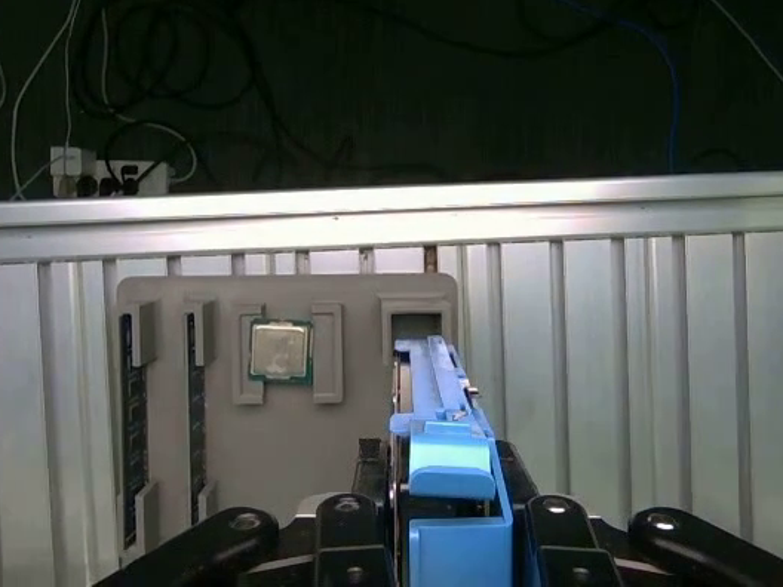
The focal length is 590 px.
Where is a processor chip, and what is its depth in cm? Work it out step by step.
Pixel: (279, 341)
Opposite edges: (279, 381), (282, 320)
Apparent size = sqrt((282 - 279)^2 + (381 - 320)^2) = 61 px
Actual size ≈ 3.6 cm
Depth = focal length * actual size / apparent size = 590 * 3.6 / 61 = 34.8 cm
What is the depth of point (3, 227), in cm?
35.9
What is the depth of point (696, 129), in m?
1.233
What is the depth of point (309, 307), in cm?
35.4
